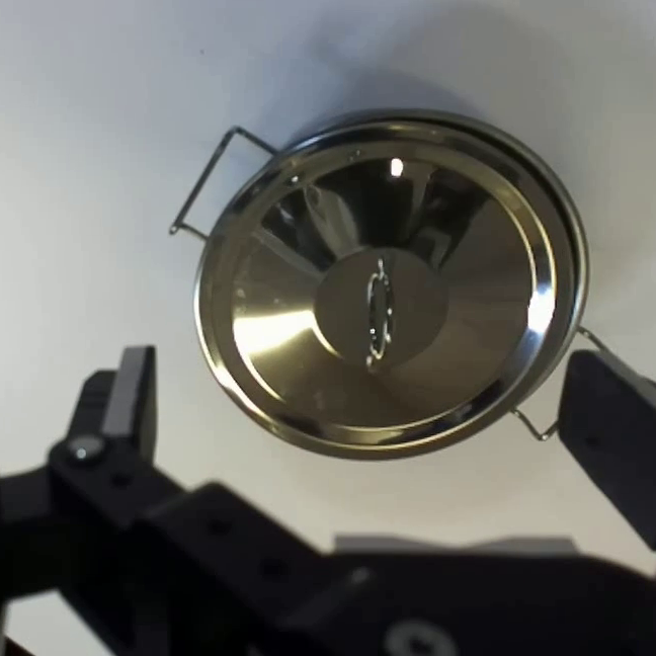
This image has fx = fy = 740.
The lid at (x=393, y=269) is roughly 10.5 centimeters across.
